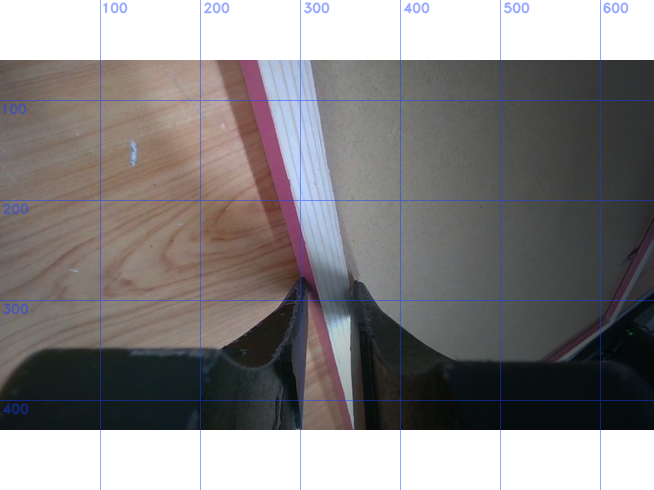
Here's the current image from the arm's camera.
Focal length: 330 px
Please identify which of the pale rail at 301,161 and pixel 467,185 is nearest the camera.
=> The pale rail at 301,161, it seems.
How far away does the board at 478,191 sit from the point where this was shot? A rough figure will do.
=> It's about 18 centimeters away.
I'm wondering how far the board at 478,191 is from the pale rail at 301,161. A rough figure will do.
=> Around 11 centimeters, point to point.
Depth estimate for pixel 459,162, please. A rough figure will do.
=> 16 centimeters from the camera.
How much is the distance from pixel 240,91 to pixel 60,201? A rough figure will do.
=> Just about 6 centimeters.
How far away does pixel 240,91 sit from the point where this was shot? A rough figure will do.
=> Its depth is about 10 centimeters.
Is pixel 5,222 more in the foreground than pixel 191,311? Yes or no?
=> Yes.
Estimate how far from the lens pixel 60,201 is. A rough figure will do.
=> Approximately 9 centimeters.
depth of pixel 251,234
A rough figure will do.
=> I'd say 13 centimeters.
